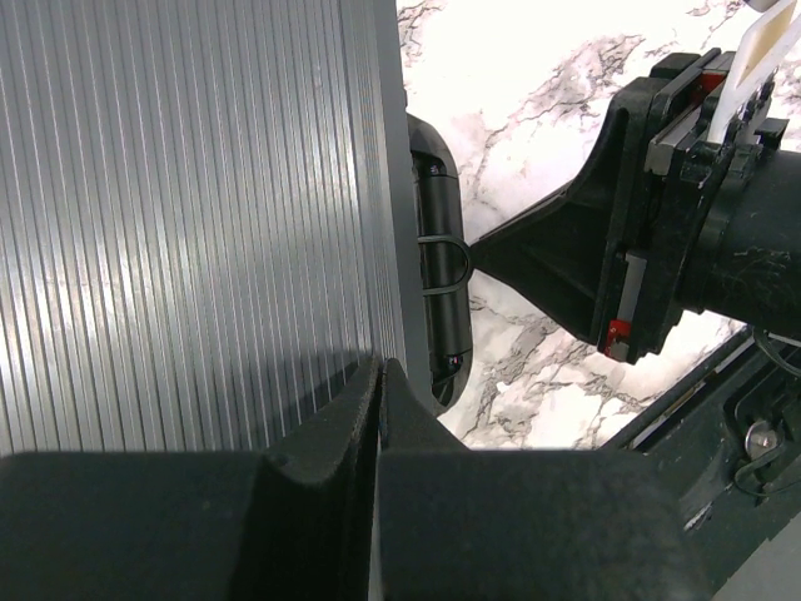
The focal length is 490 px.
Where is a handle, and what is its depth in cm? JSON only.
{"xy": [442, 251], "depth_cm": 24.1}
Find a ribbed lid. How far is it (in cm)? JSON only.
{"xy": [188, 188], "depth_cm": 13.0}
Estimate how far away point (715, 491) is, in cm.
33.8
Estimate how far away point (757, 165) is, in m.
0.15
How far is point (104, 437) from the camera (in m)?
0.13
